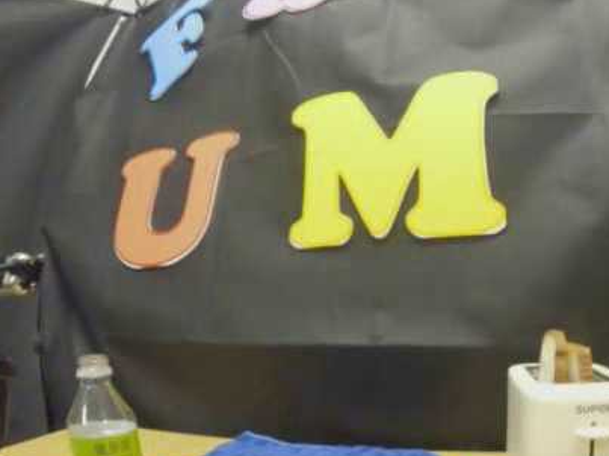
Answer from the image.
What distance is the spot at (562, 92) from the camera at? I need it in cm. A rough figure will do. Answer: Approx. 63cm.
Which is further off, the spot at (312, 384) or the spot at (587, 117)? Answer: The spot at (312, 384).
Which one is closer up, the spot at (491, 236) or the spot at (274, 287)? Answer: The spot at (491, 236).
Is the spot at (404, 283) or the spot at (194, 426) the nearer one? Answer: The spot at (404, 283).
